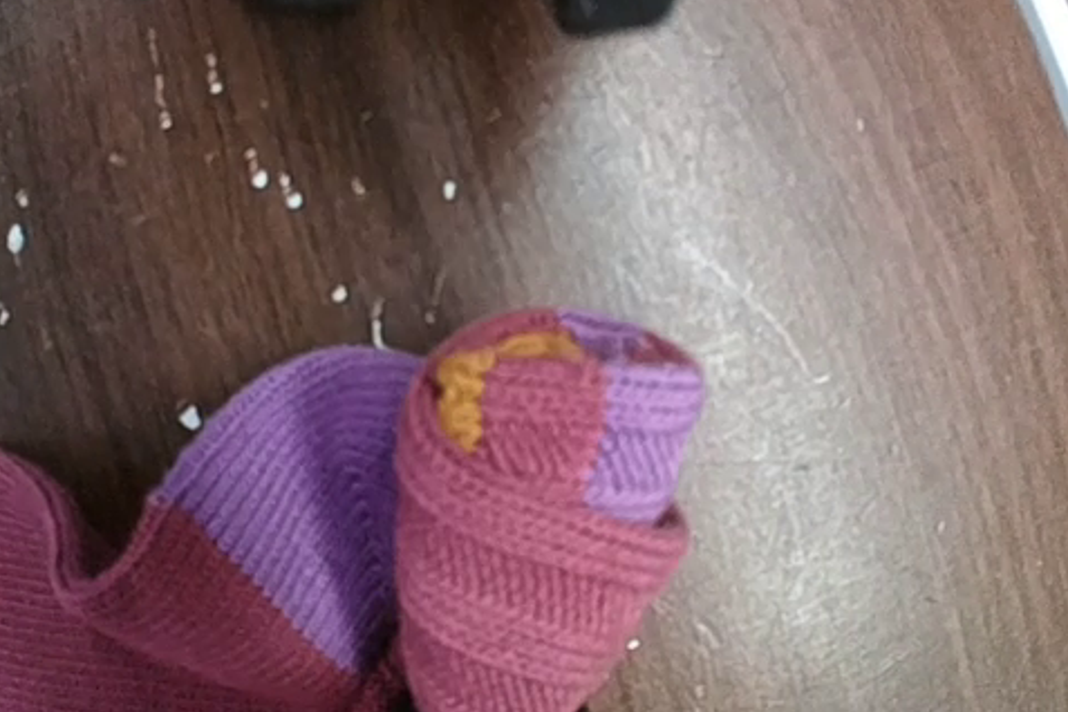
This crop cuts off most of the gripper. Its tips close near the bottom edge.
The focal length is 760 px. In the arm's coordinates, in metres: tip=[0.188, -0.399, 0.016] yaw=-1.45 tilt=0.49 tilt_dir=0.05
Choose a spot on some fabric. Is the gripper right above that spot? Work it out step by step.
Fabric: at (451, 527)
Where the gripper would land: (487, 669)
Gap right in the image ≈ -0.004 m
Gap up in the image ≈ 0.032 m
Image right, in the arm's axes = (cos(yaw), sin(yaw)) = (cos(-1.45), sin(-1.45)) = (0.121, -0.993)
Image up, in the arm's axes = (-sin(yaw), cos(yaw)) = (0.993, 0.121)
Move = gap right × image right + gap up × image up = -0.004 × (0.121, -0.993) + 0.032 × (0.993, 0.121) = (0.031, 0.008) m
New position = tip + move = (0.188, -0.399) + (0.031, 0.008) = (0.219, -0.391) m
Distance to move = √(0.031² + 0.008²) = 0.032 m
Lined up (within 0.02 m)? 0.032 ≥ 0.02, so no
